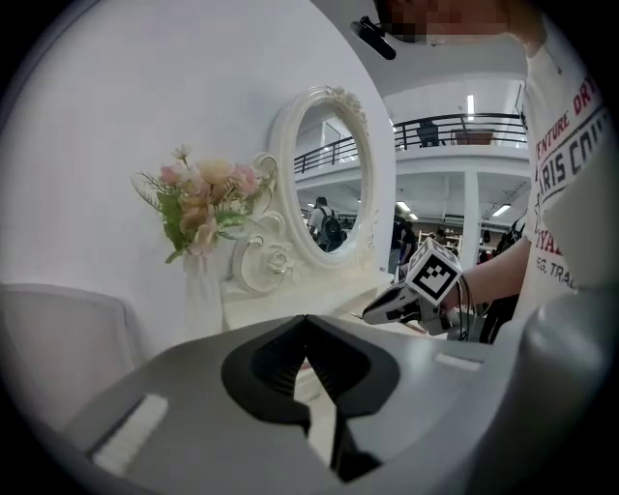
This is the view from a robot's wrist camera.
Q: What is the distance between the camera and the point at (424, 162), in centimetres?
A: about 212.1 cm
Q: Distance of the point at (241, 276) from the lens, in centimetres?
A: about 28.7 cm
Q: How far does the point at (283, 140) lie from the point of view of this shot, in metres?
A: about 0.291 m
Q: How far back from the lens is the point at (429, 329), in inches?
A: about 7.3 in
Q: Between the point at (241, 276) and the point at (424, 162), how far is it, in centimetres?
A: about 342.5 cm
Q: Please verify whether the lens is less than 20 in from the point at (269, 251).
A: yep
